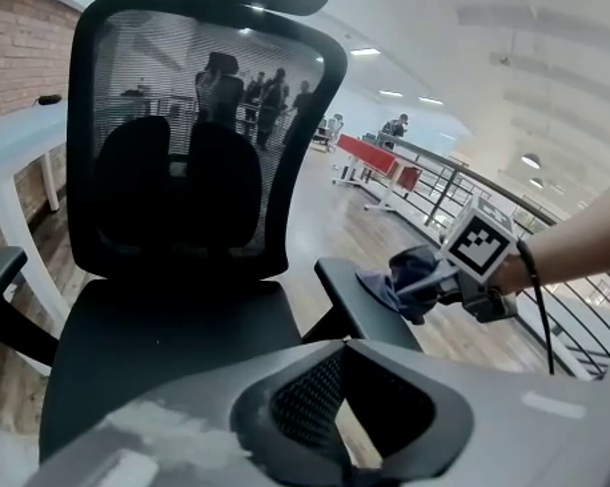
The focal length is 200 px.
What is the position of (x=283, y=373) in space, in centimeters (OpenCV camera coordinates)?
(-1.0, 5.3, 7.5)

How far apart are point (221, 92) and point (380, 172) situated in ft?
7.183

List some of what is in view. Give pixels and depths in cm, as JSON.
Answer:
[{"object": "cloth", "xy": [405, 281], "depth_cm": 27.6}]

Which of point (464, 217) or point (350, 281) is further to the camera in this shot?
point (350, 281)

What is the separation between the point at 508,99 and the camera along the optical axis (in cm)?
273.9

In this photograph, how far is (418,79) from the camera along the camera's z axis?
7.705ft

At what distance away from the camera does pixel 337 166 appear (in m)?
3.851

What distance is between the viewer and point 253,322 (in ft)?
1.341

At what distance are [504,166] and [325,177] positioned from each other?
461.6cm

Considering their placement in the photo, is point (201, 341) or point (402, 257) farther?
point (201, 341)

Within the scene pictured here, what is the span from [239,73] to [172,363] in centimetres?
51.6

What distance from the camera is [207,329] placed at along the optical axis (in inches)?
14.60

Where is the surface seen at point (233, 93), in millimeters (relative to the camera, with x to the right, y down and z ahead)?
(-135, -263, 309)

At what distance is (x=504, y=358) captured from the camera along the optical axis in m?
0.917

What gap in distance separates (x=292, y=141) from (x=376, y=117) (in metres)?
4.654

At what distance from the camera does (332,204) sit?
2324 millimetres

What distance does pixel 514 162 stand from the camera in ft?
10.044

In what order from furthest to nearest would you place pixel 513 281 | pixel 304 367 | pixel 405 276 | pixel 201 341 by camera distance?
1. pixel 201 341
2. pixel 405 276
3. pixel 513 281
4. pixel 304 367
